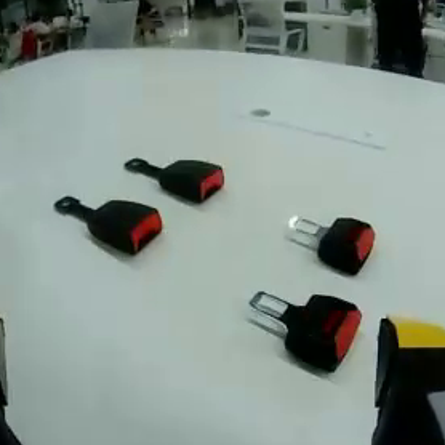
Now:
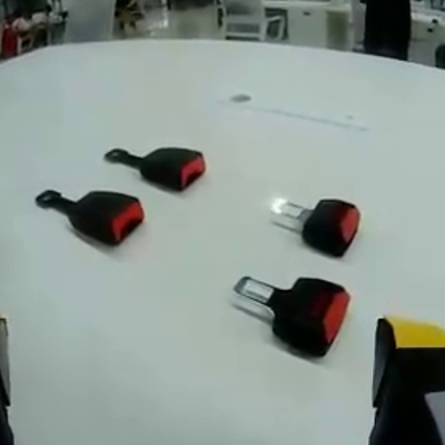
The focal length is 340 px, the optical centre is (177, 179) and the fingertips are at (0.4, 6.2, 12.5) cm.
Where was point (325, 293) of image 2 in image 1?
[338, 311]
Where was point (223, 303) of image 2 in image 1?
[236, 317]
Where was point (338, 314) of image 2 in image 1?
[349, 332]
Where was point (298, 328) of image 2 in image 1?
[310, 344]
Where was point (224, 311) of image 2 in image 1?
[237, 325]
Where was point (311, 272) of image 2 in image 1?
[325, 290]
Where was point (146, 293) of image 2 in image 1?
[161, 304]
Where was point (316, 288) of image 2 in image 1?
[329, 306]
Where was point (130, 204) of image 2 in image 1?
[149, 214]
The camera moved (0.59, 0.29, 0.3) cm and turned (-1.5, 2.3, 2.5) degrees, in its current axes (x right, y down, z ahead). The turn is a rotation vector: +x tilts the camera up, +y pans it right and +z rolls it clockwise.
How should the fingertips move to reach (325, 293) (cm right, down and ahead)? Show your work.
Same point in image 1: (338, 311)
Lens distortion: too large to triangulate
Depth by eye ≈ 21.7 cm
Right of the camera ≈ 10.6 cm
Down from the camera ≈ 8.2 cm
Offset = (right, down, depth) - fingertips = (10.6, 8.2, 21.7) - (0.4, 6.2, 12.5) = (10.2, 2.0, 9.2) cm
Between the fingers? no
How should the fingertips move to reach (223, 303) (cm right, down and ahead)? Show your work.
Same point in image 1: (236, 317)
Lens distortion: too large to triangulate
Depth by eye ≈ 25.5 cm
Right of the camera ≈ 3.6 cm
Down from the camera ≈ 9.8 cm
Offset = (right, down, depth) - fingertips = (3.6, 9.8, 25.5) - (0.4, 6.2, 12.5) = (3.2, 3.6, 13.0) cm
Between the fingers? no
